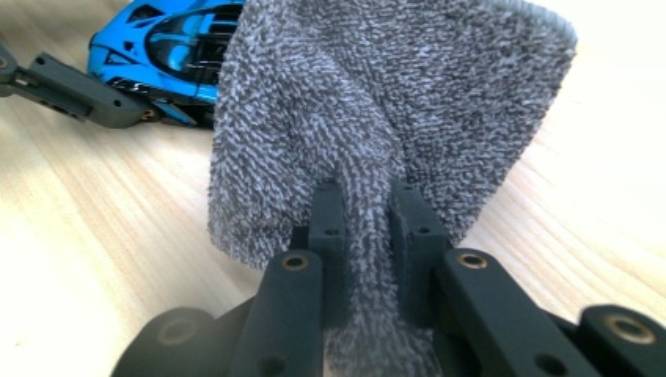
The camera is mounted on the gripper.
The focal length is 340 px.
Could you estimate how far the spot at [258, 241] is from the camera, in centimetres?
9.6 cm
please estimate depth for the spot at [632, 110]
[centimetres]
17.5 cm
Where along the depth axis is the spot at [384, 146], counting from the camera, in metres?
0.103 m
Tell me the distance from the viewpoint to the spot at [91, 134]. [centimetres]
15.9 cm
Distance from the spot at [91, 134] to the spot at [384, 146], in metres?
0.141 m
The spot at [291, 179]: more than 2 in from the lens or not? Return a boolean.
true
